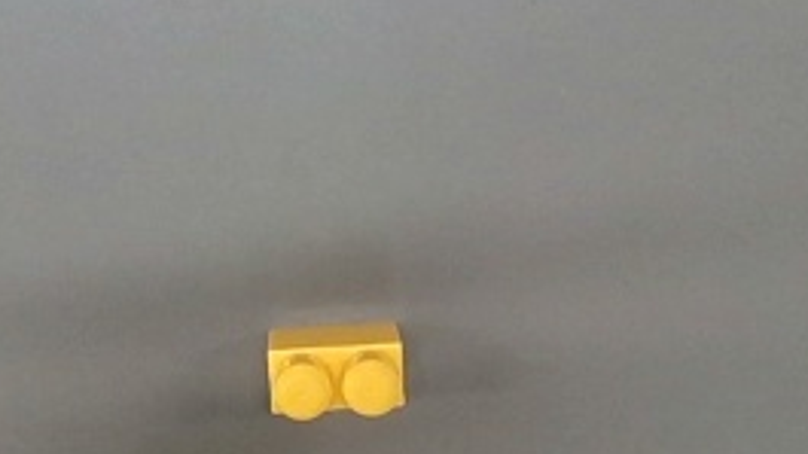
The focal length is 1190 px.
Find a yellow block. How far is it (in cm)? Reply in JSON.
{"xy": [339, 367], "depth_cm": 55.7}
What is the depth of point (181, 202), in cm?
57.5
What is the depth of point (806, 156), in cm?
56.9
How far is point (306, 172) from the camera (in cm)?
57.2
